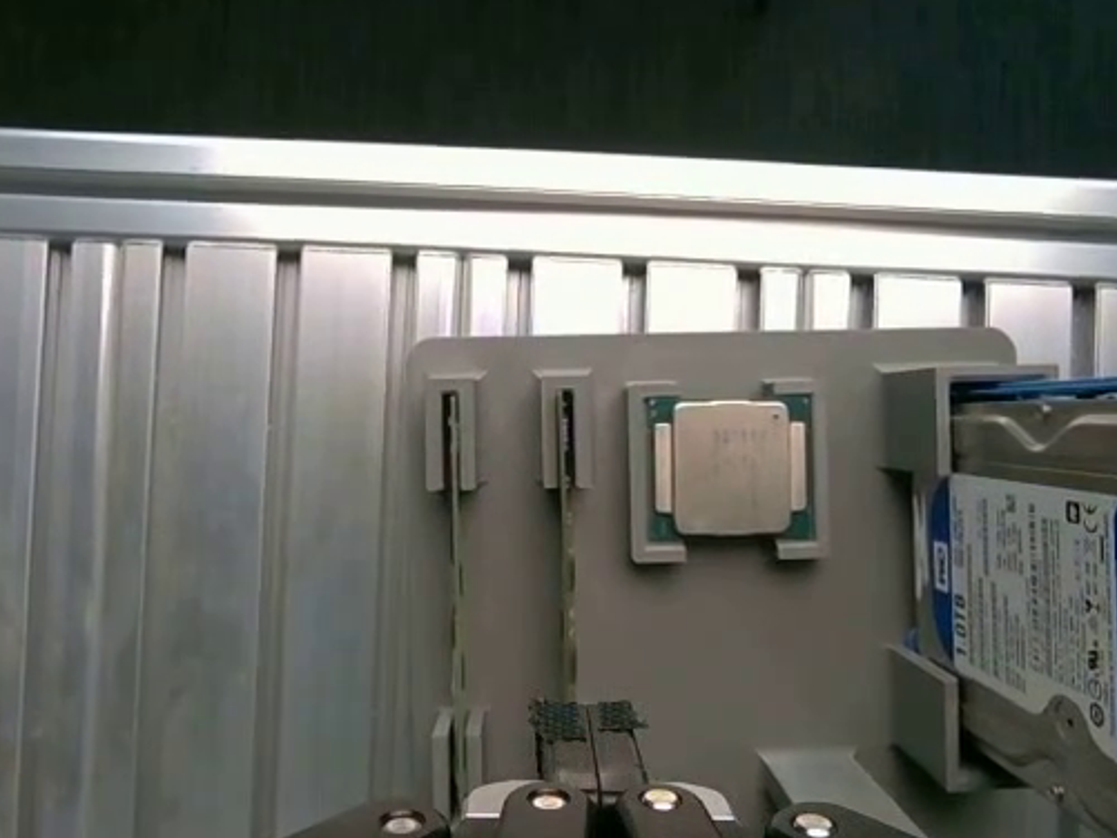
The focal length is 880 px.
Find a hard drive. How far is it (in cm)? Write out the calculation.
Pixel: (1091, 524)
Endpoints: (1088, 400), (1088, 819)
Span in pixels = 819 − 400 = 419 px
Actual span ≈ 9.7 cm
Depth = focal length × actual span ÷ span in pixels = 880 × 9.7 ÷ 419 = 20.4 cm
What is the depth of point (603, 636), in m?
0.29
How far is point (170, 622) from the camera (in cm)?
30.0
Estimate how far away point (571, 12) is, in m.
1.17
